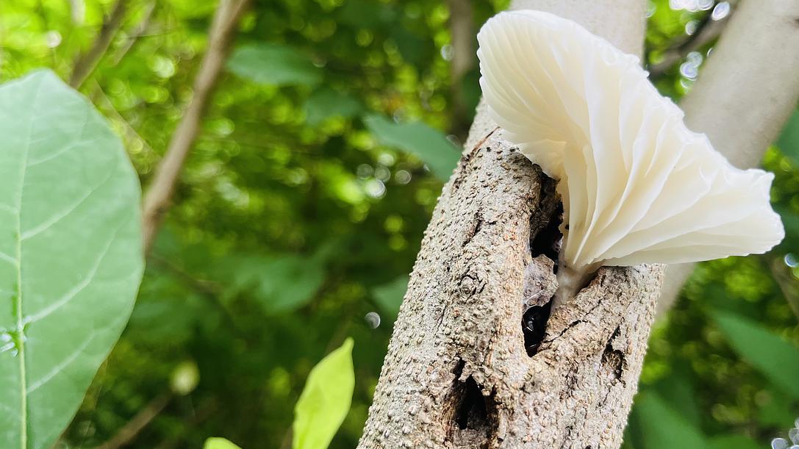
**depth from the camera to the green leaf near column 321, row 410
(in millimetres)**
134 mm.

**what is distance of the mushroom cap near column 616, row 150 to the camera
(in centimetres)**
14.7 cm.

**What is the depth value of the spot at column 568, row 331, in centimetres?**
14.7 cm.

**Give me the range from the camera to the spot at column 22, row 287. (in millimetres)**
130 mm.

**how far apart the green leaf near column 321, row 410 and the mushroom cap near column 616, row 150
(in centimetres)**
7.6 cm.

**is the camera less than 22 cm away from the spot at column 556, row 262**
Yes.

